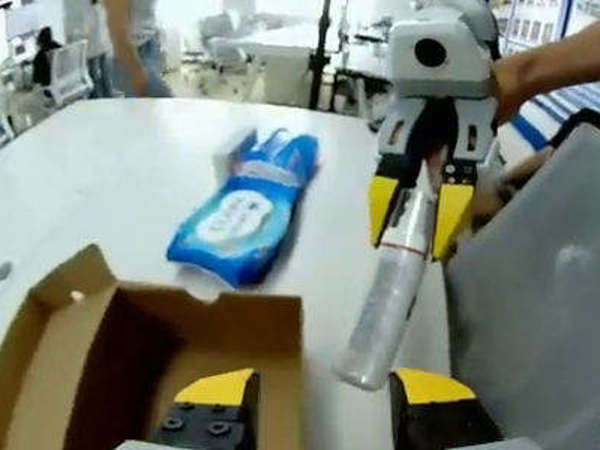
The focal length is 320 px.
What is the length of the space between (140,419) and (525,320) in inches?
14.11

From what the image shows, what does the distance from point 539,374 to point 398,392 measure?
0.201 meters

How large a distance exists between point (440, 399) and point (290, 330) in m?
0.177

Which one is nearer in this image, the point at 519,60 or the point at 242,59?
the point at 519,60

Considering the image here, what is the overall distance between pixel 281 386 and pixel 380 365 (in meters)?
0.139

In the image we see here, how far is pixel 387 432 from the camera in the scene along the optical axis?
0.224 m

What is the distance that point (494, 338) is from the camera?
25.6cm

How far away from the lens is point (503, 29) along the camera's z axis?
236.7 cm

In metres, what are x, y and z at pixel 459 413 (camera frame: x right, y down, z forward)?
(0.045, 0.054, 0.071)

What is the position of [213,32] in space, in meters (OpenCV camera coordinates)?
(-1.154, -2.464, 3.434)

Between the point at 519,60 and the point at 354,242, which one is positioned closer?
the point at 519,60

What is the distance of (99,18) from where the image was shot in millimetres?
2267

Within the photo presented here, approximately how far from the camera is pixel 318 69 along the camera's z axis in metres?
0.929

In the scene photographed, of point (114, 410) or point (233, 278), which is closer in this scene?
point (114, 410)

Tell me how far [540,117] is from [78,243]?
2.761 m

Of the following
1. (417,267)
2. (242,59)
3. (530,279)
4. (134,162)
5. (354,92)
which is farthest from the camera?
(242,59)

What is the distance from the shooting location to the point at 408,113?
221 mm

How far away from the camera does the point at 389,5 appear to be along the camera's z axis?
2.882m

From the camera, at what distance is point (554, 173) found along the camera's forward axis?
0.254 meters

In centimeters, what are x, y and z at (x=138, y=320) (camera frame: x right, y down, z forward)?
(-14.2, 8.1, 24.2)

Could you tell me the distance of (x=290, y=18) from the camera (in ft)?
12.350

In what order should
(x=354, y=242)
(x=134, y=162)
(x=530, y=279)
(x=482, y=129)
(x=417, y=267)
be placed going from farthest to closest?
(x=134, y=162) → (x=354, y=242) → (x=530, y=279) → (x=482, y=129) → (x=417, y=267)
